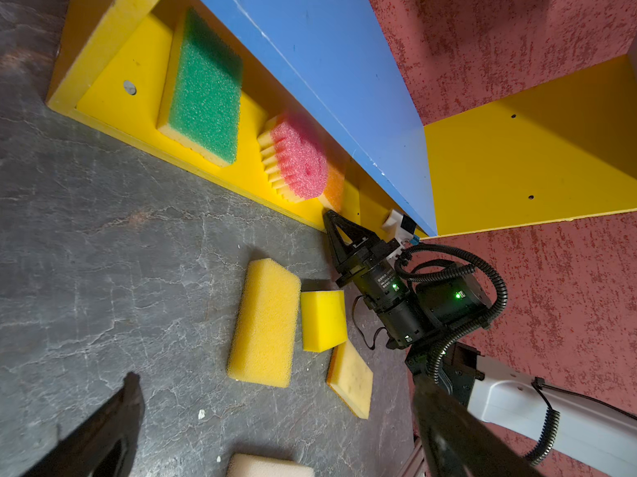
<question>Estimate the left/right move needed to align the gripper with the cream rectangular foam sponge seen at column 250, row 469. [cm] Round it.</question>
<answer>2 cm left, approximately.</answer>
<question>How far is the bright yellow sponge seen at column 261, row 356 from the end effector fingertips in cm? Round it.</question>
<answer>The gap is 18 cm.</answer>
<question>Along the approach direction, how far is the cream rectangular foam sponge seen at column 250, row 469 past the fingertips in cm? Round it.</question>
<answer>Approximately 7 cm.</answer>
